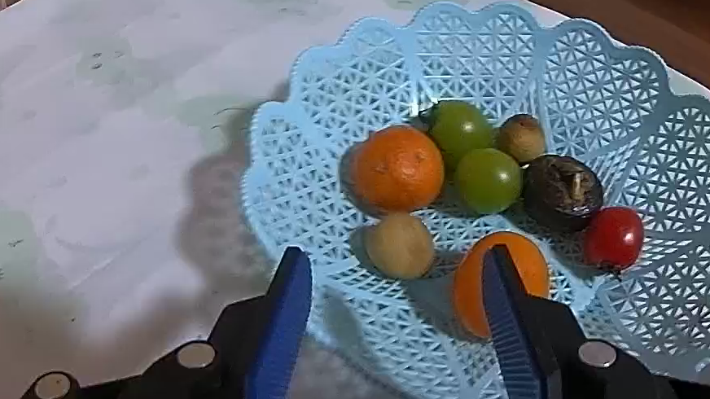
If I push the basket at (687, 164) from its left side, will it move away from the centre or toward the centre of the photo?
Away from the centre.

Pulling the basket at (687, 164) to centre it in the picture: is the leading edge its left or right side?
Left.

